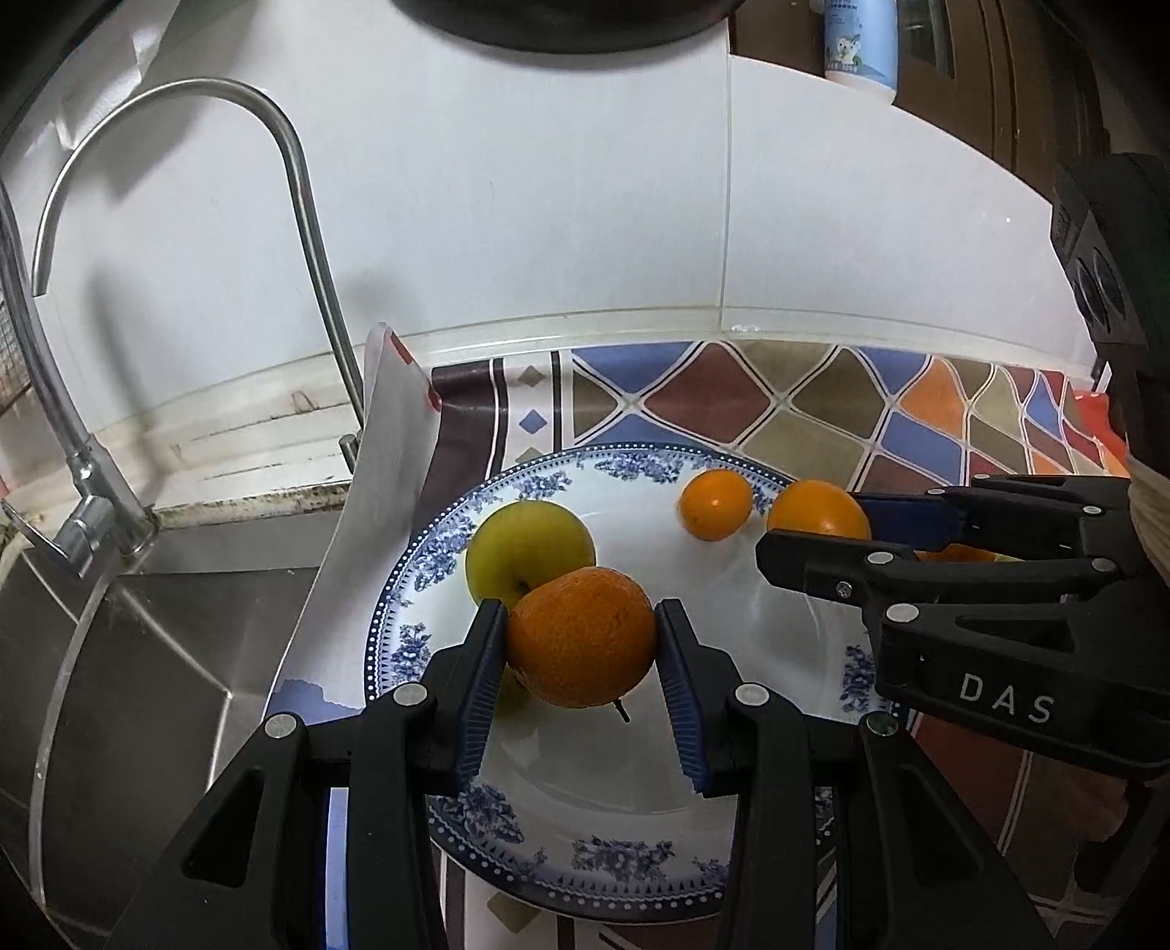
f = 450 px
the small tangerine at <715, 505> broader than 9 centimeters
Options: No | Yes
No

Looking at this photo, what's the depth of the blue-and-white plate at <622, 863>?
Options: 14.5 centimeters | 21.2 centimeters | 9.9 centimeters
9.9 centimeters

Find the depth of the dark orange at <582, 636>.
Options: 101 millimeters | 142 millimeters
101 millimeters

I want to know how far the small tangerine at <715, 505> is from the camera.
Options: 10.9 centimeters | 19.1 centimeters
19.1 centimeters

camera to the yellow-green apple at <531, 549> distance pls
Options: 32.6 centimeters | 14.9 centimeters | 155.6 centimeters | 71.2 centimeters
14.9 centimeters

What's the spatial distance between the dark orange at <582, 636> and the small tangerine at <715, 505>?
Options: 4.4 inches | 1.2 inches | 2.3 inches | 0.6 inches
4.4 inches

